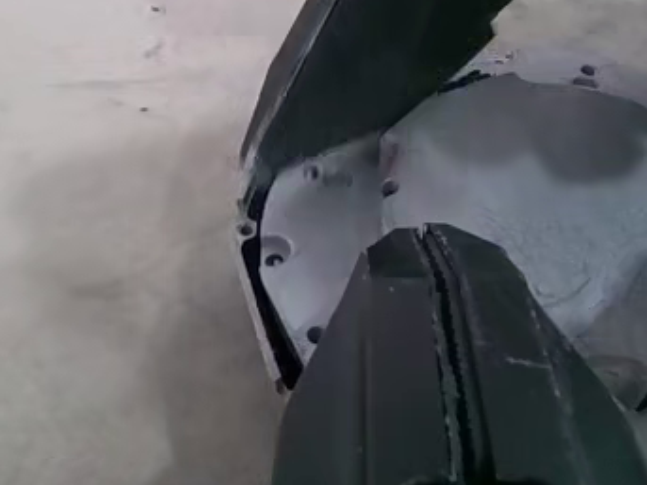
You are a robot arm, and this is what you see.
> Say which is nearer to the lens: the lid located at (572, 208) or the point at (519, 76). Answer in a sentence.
Between the point at (519, 76) and the lid located at (572, 208), the nearer to the camera turns out to be the lid located at (572, 208).
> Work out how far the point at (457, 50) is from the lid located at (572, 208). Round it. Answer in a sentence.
A straight line from the point at (457, 50) to the lid located at (572, 208) would be 4 cm long.
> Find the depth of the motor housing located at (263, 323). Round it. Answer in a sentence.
Judging by eye, the motor housing located at (263, 323) is 12 cm from the camera.
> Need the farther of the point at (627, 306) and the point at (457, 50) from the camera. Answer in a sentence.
Of the point at (627, 306) and the point at (457, 50), the one with the larger depth is the point at (457, 50).
